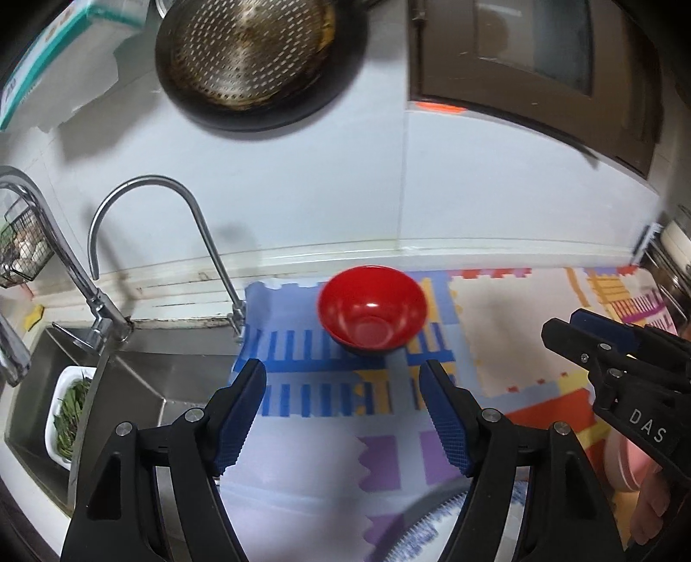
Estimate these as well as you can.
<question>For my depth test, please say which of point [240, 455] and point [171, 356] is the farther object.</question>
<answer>Point [171, 356] sits farther back.</answer>
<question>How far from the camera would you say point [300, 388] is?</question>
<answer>Around 28.7 centimetres.</answer>
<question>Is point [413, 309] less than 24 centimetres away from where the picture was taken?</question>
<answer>no</answer>
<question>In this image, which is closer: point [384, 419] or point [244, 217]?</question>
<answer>Point [384, 419] is the nearer one.</answer>
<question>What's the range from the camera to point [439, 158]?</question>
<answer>About 28.4 centimetres.</answer>
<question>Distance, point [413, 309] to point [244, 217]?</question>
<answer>Just about 24.9 centimetres.</answer>
